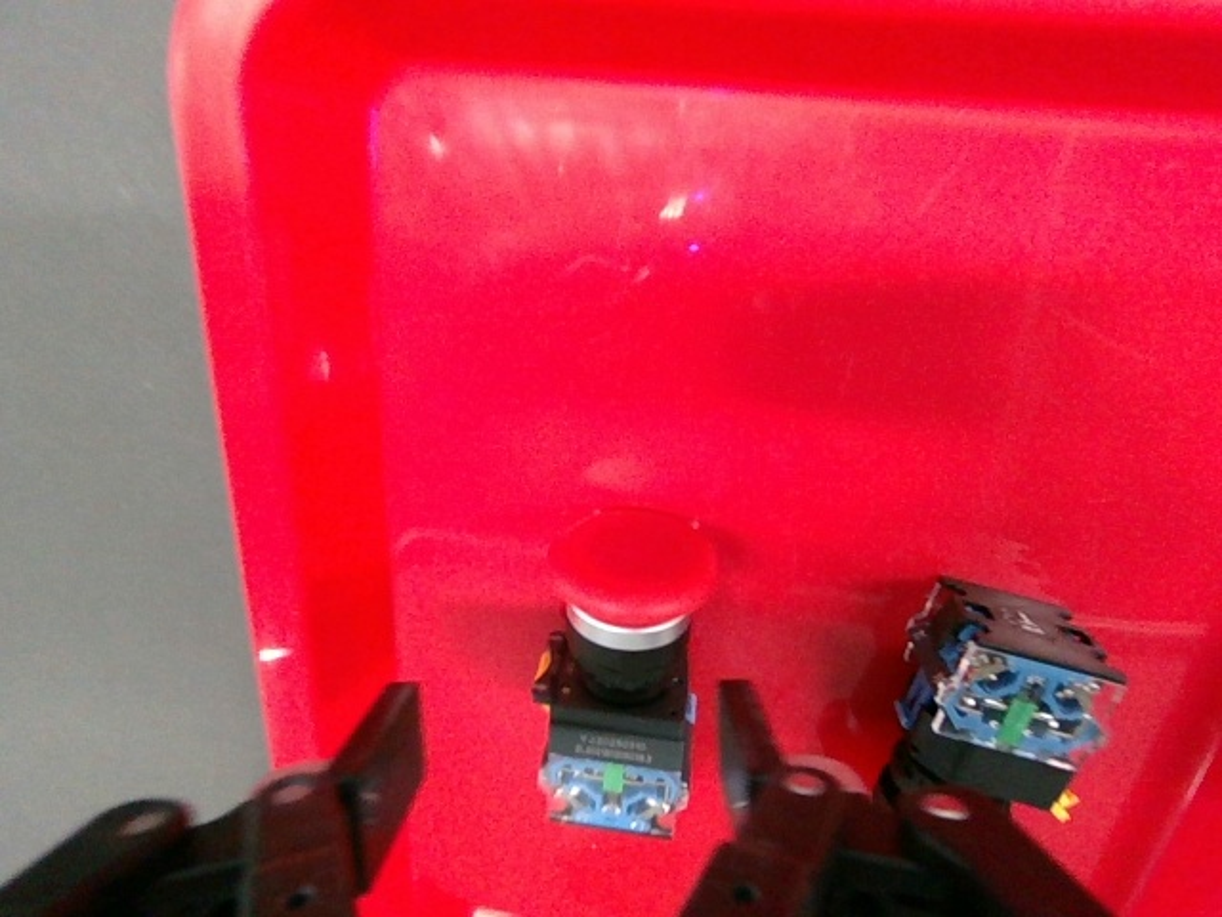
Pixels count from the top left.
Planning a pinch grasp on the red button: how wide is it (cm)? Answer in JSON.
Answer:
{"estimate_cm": 3.6}
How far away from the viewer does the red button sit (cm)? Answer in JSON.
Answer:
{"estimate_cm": 16.5}
